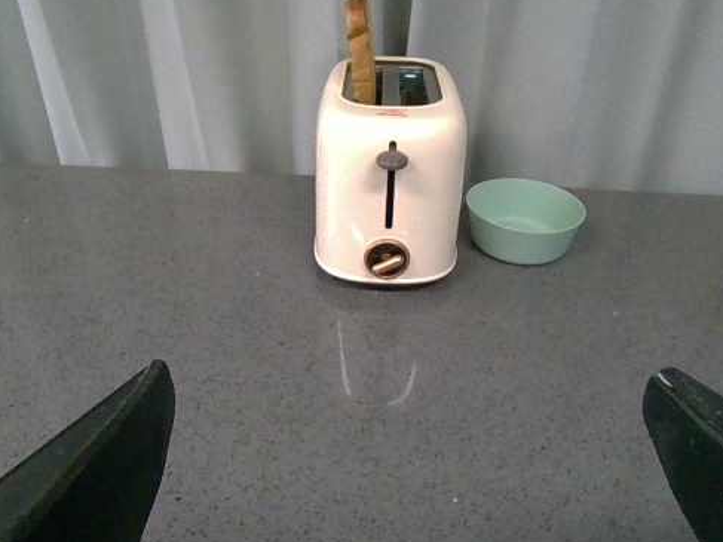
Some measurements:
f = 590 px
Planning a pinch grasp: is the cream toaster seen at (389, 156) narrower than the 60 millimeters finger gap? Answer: No.
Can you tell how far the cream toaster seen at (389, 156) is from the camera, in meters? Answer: 0.464 meters.
